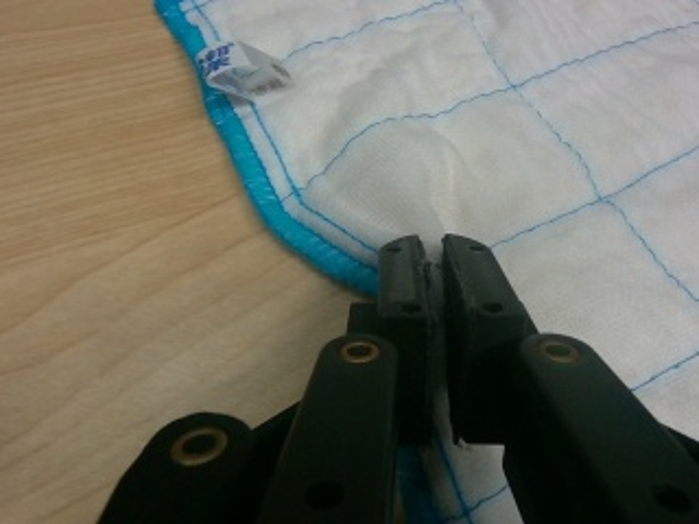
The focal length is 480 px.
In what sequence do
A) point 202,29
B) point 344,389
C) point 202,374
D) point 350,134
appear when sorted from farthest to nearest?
1. point 202,29
2. point 350,134
3. point 202,374
4. point 344,389

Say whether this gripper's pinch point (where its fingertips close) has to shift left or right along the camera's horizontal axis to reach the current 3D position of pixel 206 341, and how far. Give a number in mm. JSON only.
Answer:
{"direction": "left", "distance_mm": 51}

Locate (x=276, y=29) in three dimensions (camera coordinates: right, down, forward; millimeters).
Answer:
(-24, -78, 160)

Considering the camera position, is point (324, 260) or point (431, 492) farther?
point (324, 260)

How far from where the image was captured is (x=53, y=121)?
0.140 meters

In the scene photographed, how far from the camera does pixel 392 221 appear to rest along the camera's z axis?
0.354ft

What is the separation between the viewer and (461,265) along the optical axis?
0.286 ft

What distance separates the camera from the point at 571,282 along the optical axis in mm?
119

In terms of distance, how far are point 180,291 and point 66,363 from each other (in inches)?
1.08

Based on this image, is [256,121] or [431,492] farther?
[256,121]

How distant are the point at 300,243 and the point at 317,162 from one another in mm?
27

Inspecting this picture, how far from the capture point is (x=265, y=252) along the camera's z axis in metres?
0.120

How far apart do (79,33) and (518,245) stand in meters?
0.151

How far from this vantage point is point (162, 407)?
0.337ft

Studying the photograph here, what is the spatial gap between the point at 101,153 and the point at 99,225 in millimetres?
24

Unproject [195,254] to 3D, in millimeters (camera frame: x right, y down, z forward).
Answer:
(-38, -2, 120)

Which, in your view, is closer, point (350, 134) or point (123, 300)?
point (123, 300)

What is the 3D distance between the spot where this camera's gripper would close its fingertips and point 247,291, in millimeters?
43

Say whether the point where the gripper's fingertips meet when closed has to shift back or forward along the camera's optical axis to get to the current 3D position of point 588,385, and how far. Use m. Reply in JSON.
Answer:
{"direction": "back", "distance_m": 0.052}

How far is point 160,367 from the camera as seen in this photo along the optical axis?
107 millimetres

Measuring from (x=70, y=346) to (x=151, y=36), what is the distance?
10.4 cm

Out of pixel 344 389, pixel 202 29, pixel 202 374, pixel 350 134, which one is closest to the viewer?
pixel 344 389

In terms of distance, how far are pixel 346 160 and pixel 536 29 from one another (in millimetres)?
92

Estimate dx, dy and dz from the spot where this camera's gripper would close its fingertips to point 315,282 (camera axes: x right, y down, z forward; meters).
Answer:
(-0.027, -0.003, 0.004)

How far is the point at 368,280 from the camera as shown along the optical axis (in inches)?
3.96

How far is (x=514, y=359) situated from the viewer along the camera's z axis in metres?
0.071

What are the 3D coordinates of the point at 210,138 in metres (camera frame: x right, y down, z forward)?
(-0.039, -0.035, 0.138)
